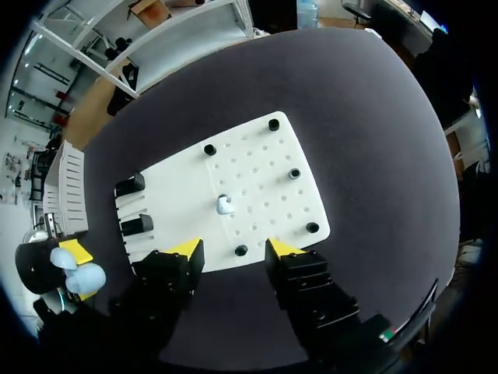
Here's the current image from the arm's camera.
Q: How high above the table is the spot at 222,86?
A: 0 mm
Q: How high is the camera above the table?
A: 187 mm
